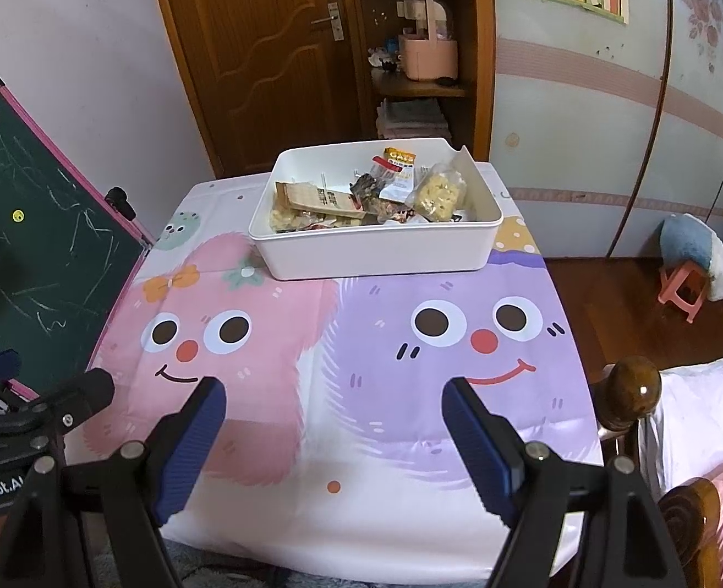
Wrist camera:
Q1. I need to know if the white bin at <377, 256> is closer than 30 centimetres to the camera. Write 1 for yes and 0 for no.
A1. 0

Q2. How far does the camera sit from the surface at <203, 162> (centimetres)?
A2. 157 centimetres.

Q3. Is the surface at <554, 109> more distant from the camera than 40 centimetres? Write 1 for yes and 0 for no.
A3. 1

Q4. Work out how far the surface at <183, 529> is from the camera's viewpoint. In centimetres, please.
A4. 24 centimetres.

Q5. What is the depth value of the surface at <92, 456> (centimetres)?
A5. 29 centimetres.

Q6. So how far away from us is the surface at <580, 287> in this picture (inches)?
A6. 49 inches.

